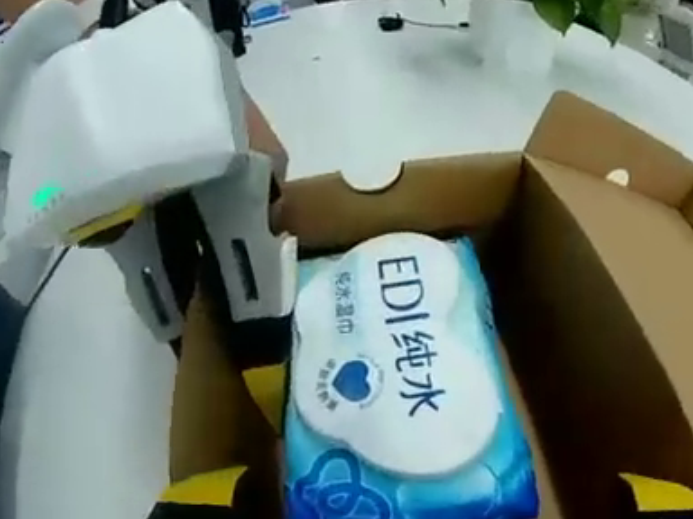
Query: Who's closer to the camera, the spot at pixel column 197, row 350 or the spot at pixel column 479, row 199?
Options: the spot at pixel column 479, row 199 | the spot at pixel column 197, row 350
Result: the spot at pixel column 197, row 350
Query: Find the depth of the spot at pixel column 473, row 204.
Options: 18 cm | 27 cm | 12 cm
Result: 18 cm
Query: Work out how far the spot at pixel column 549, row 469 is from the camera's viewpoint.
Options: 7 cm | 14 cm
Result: 14 cm
